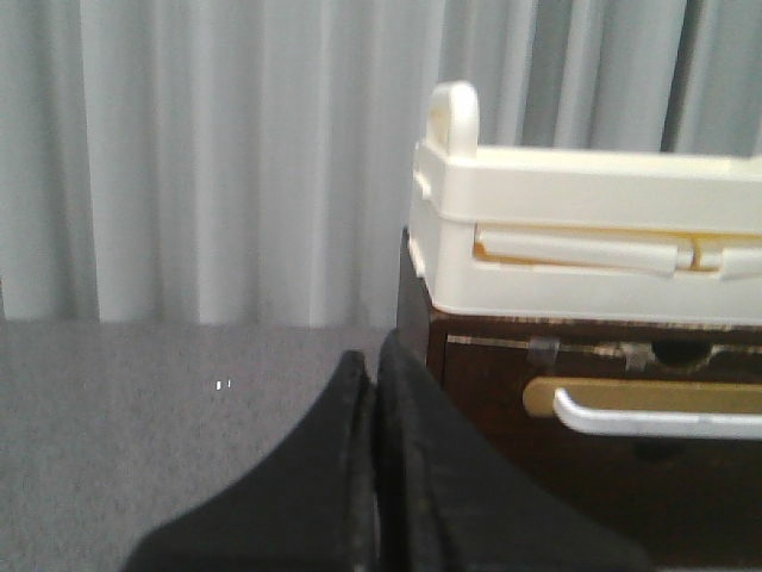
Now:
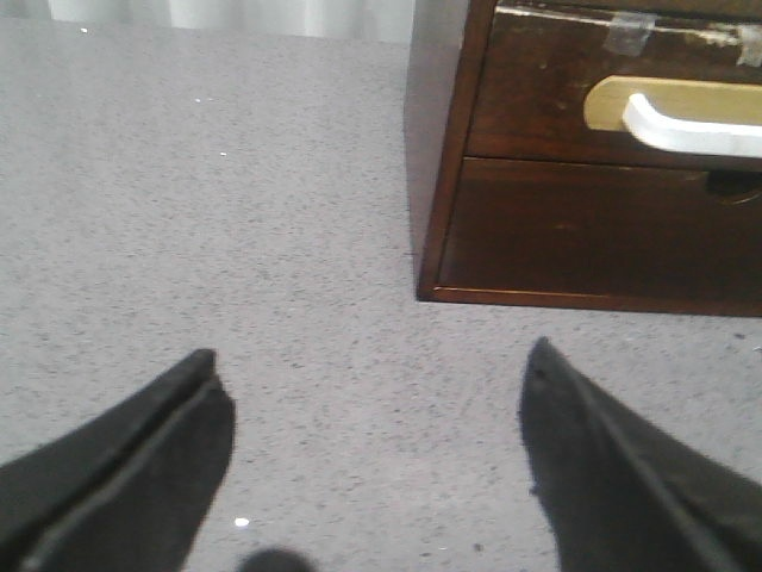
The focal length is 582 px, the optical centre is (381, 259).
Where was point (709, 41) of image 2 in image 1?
[601, 355]
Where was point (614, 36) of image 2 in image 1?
[533, 353]
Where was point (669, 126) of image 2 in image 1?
[586, 414]
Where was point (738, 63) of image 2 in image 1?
[626, 369]
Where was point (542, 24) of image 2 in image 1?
[480, 348]
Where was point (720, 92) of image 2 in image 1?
[619, 388]
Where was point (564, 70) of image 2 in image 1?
[504, 375]
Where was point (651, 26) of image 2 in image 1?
[558, 345]
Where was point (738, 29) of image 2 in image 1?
[621, 345]
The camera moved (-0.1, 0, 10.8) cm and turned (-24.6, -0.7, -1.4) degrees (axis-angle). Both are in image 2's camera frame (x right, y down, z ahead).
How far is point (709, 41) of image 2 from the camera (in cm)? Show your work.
Match in image 1: (601, 355)
Lens distortion: small
Corrected for the turn = (601, 355) rotated by (24.6, 0.7, 1.4) degrees = (615, 106)
Shift in x = 615 − 709 = -94 px
Pixels from centre = 615 − 381 = 234 px
Depth = (focal length × move right − pixels from centre × move ahead) / shift = (582 × (-0.1) − 234 × 10.8) / (-94) = (-58.2 − 2527.2) / (-94) = -2585.4 / (-94) = 27.5 cm
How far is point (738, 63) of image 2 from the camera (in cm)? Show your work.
Match in image 1: (626, 369)
Lens distortion: small
Corrected for the turn = (626, 369) rotated by (24.6, 0.7, 1.4) degrees = (637, 121)
Shift in x = 637 − 738 = -101 px
Pixels from centre = 637 − 381 = 256 px
Depth = (focal length × move right − pixels from centre × move ahead) / shift = (582 × (-0.1) − 256 × 10.8) / (-101) = (-58.2 − 2764.8) / (-101) = -2823 / (-101) = 28.0 cm
